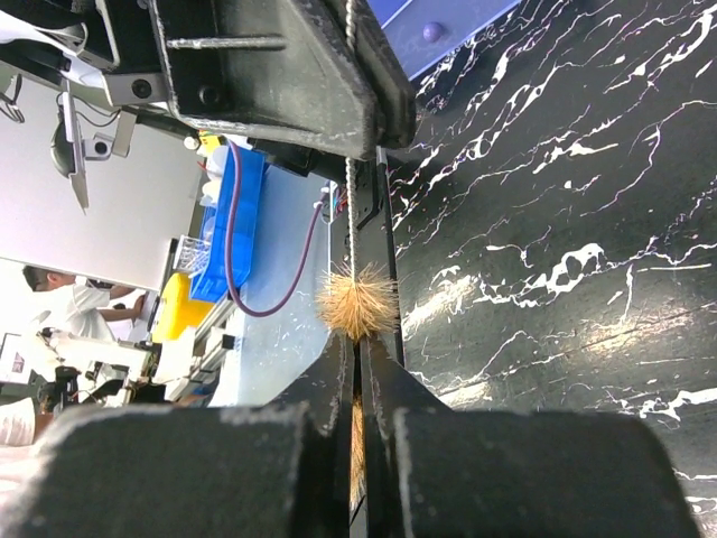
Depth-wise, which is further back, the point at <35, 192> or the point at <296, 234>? The point at <35, 192> is deeper.
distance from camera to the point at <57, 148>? Roughly 71 cm from the viewpoint.
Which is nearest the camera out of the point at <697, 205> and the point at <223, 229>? The point at <697, 205> is the nearer one.
